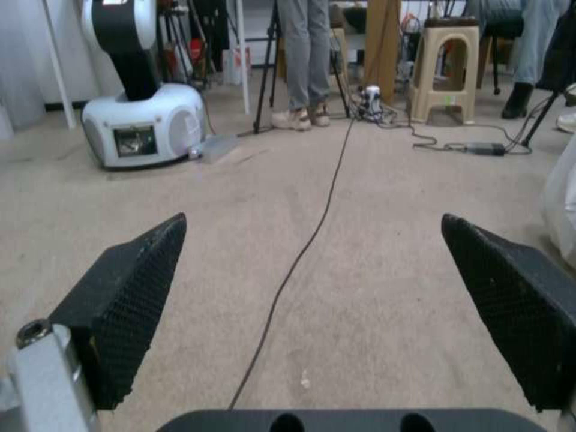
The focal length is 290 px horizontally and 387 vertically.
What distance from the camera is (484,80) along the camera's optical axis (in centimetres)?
267.8

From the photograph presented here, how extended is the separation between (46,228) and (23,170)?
646mm

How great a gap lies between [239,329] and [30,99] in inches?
96.88

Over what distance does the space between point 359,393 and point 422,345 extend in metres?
0.169

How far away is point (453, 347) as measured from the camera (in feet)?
1.958

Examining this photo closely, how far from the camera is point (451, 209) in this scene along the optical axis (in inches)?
40.31

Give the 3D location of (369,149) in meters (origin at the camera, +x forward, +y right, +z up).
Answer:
(1.495, 0.401, 0.261)

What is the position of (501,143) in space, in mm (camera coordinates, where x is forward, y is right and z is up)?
(1523, 1099, 289)

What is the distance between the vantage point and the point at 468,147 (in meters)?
1.437

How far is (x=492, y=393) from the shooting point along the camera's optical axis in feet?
1.706

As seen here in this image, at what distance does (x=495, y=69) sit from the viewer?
2414 millimetres

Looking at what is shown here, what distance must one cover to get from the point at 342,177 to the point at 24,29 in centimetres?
248.3

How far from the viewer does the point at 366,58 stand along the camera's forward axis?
2331 millimetres

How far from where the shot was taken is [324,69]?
69.06 inches

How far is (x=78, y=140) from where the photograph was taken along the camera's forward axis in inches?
68.80

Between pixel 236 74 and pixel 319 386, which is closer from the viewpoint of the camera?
pixel 319 386

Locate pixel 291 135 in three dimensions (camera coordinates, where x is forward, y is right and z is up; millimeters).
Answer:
(1697, 6, 353)

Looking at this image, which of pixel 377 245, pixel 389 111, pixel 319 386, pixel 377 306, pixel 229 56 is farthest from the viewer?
pixel 229 56

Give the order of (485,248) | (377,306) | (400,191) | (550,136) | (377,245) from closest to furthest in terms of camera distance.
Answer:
1. (485,248)
2. (377,306)
3. (377,245)
4. (400,191)
5. (550,136)

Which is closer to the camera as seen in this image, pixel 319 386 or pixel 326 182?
pixel 319 386

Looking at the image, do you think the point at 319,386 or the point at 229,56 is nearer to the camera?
the point at 319,386

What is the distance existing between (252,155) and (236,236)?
2.004 ft

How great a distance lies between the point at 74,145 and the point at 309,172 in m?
1.402
